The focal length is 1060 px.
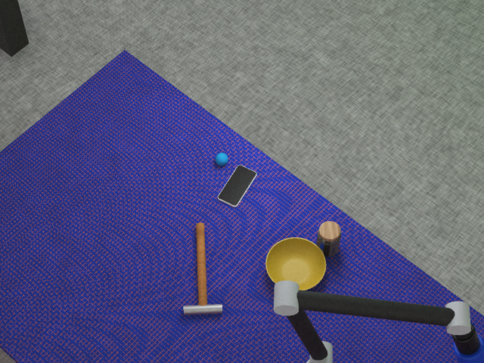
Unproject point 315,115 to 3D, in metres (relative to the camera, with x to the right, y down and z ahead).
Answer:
(0.308, -0.276, 4.413)

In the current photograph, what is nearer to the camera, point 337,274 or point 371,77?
point 337,274

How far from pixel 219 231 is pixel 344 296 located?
706 millimetres

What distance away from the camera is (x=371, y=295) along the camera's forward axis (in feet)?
10.02

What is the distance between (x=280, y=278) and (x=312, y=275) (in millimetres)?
93

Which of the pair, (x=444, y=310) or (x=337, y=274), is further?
(x=337, y=274)

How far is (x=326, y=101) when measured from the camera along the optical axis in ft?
14.60

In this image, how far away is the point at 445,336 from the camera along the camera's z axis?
117.65 inches

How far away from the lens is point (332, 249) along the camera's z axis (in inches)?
121.31

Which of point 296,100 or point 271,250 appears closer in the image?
point 271,250

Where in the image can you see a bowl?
[296,262]

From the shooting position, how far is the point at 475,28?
15.301 feet

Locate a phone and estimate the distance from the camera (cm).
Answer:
[237, 186], 323.8 cm

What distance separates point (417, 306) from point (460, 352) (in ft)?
0.76

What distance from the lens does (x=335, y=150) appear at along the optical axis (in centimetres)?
432.0

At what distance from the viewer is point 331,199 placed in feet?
13.77

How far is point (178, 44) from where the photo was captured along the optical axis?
460.8cm

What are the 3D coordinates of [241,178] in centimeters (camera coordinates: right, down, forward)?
(-0.1, -1.0, 325.3)

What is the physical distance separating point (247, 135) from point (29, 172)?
50.88 inches
